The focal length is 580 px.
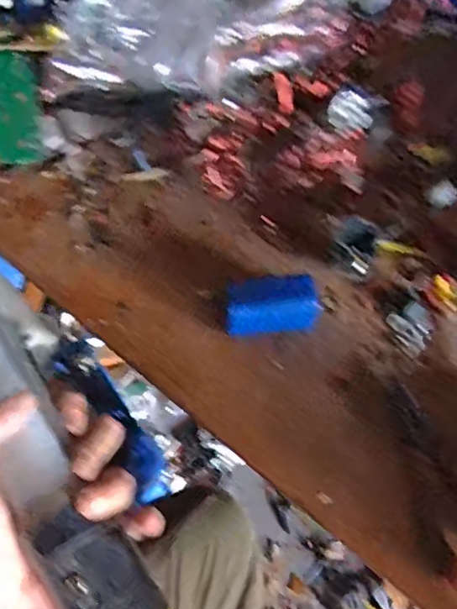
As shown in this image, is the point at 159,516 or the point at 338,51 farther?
the point at 338,51

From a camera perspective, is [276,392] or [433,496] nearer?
[433,496]

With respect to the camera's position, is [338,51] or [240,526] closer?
[240,526]

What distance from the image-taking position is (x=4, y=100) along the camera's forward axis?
59.5 centimetres

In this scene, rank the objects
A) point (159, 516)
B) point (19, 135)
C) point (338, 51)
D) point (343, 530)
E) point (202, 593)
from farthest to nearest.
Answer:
point (338, 51), point (19, 135), point (202, 593), point (343, 530), point (159, 516)

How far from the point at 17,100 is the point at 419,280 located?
16.09 inches

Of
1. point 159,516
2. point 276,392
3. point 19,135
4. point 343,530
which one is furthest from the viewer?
point 19,135

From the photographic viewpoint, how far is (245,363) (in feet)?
1.600

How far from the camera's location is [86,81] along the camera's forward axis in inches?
24.31

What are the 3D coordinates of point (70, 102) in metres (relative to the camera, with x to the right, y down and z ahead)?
(-0.162, -0.197, 0.626)

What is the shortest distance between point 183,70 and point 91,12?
0.099 metres

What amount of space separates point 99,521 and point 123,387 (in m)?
0.995

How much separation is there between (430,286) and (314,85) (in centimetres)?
23.9

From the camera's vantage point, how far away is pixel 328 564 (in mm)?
1052

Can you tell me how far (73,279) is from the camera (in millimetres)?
521

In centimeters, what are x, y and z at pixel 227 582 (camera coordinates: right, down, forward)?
(0.1, 28.3, 55.9)

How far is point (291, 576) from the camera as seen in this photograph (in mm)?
1052

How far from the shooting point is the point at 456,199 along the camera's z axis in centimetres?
56.2

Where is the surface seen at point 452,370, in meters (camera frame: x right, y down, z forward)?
(0.167, 0.055, 0.472)

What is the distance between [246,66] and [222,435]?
361 mm

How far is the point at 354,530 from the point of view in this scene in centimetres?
39.5

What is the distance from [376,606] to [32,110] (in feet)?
3.125

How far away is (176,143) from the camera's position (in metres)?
0.632
